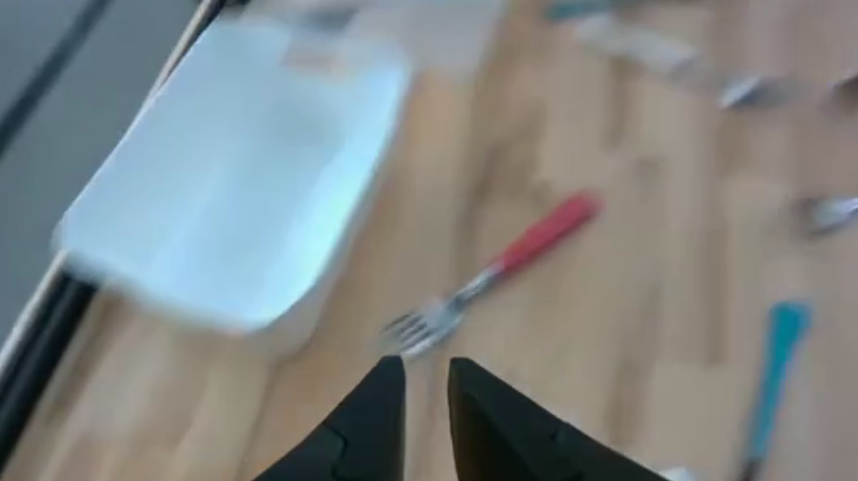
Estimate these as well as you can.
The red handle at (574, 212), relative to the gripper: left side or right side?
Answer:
right
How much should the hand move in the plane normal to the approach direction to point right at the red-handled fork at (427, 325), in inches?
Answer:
0.8 in right, then 3.2 in down
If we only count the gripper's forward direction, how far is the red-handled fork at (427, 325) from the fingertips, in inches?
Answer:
8.1 in
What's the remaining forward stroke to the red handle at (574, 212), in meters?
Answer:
0.259 m
